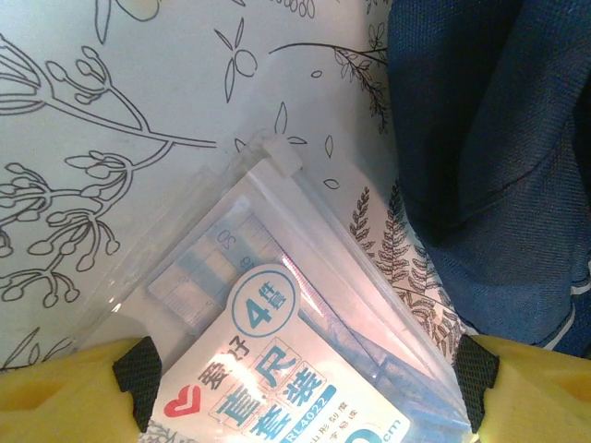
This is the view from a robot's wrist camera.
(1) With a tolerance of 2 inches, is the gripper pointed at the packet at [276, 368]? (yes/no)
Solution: yes
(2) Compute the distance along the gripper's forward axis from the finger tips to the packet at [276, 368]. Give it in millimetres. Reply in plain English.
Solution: Along where the gripper points, the separation between its tips and the packet at [276, 368] is 18 millimetres.
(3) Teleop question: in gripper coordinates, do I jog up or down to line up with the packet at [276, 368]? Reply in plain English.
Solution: In gripper coordinates, pointing straight at the packet at [276, 368] requires the gripper to move down.
